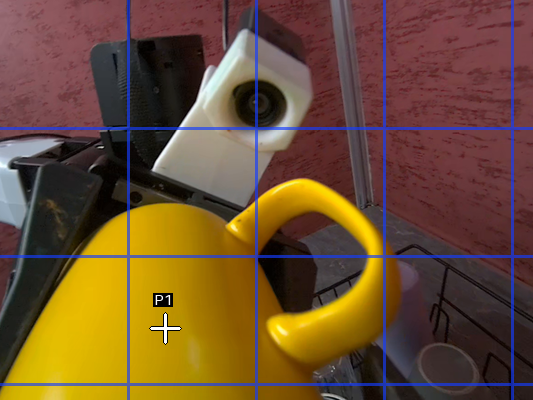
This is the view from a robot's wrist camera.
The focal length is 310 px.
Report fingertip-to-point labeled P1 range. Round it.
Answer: 2 inches.
